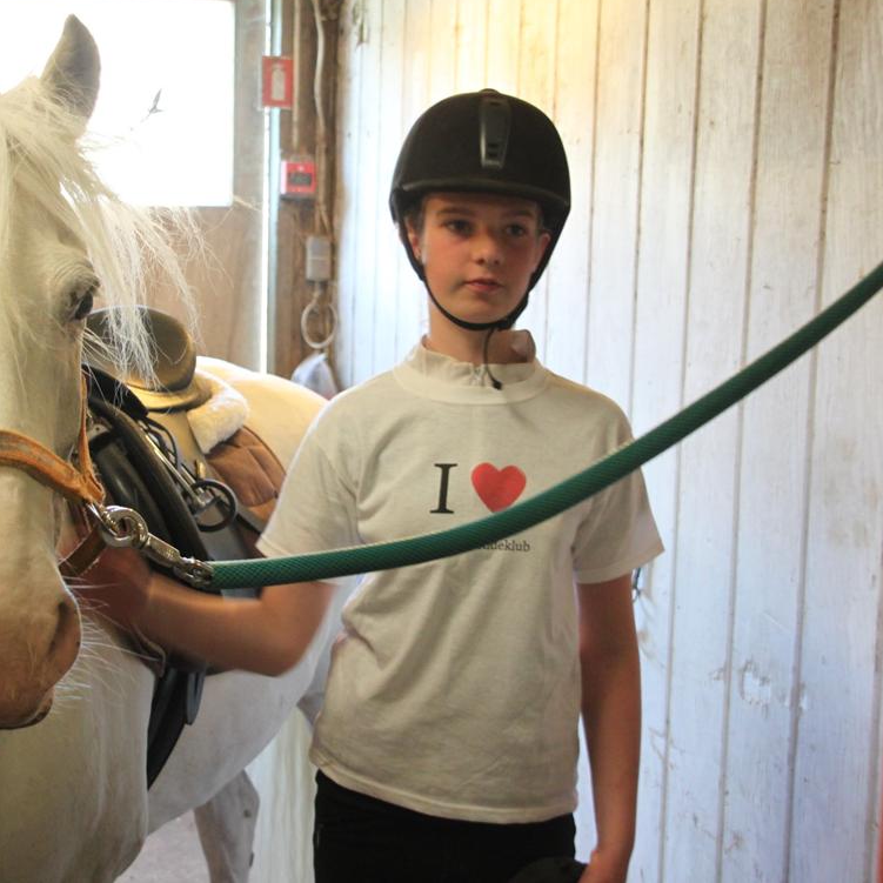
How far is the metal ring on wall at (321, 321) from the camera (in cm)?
340.8
